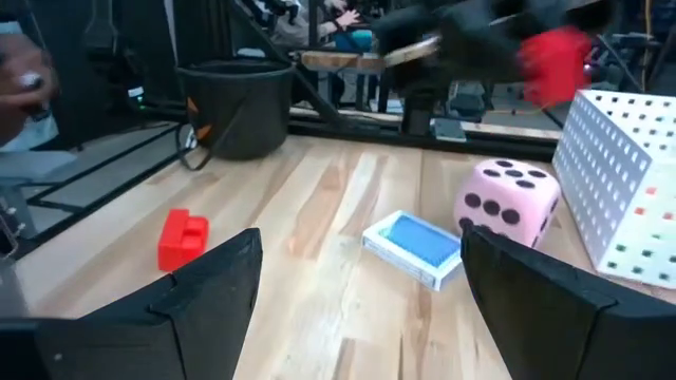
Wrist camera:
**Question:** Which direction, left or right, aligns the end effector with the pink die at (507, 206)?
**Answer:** Confirmed: right.

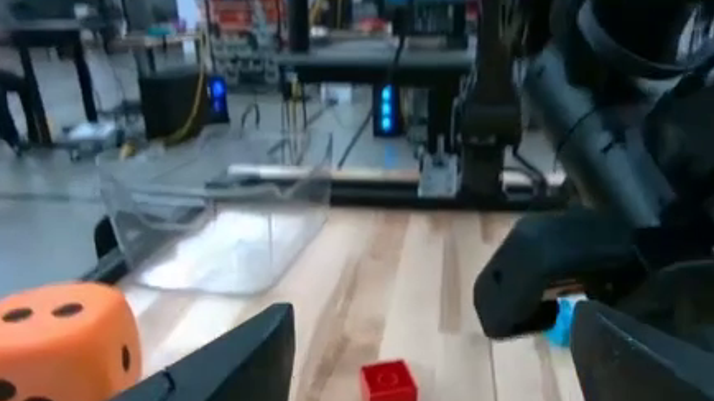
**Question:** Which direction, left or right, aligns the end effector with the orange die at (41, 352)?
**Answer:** Confirmed: left.

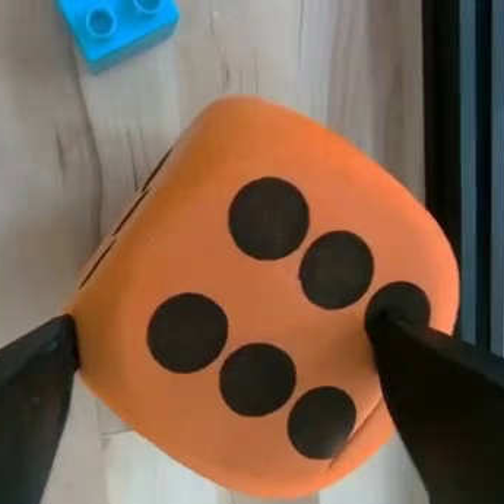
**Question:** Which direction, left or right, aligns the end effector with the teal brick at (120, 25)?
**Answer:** Confirmed: left.

